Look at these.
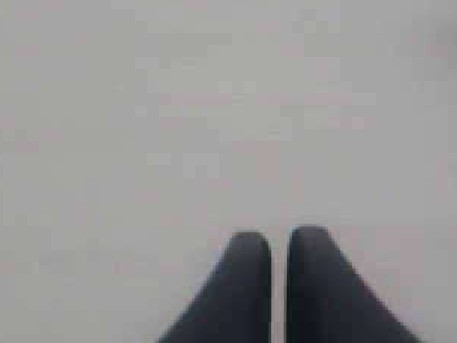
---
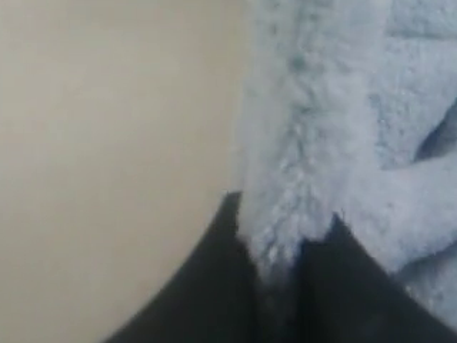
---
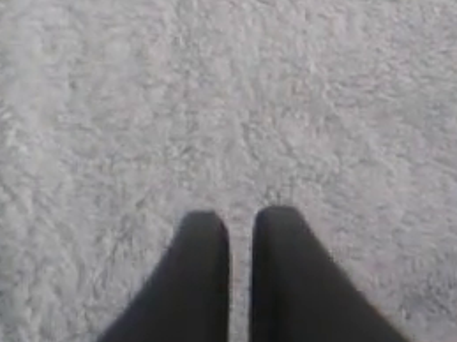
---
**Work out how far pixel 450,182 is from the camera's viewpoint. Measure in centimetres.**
21.2 cm

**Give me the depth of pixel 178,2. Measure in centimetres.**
18.8 cm

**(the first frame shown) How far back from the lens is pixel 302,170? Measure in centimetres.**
39.9 cm

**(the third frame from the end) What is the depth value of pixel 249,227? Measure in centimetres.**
36.8 cm

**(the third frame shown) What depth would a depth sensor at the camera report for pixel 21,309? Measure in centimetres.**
17.9 cm

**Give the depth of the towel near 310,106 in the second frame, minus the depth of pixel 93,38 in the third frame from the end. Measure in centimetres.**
-40.8 cm

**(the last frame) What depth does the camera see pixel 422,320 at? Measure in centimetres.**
21.0 cm

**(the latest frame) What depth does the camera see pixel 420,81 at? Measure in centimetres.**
20.8 cm

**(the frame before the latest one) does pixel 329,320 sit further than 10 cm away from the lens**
no

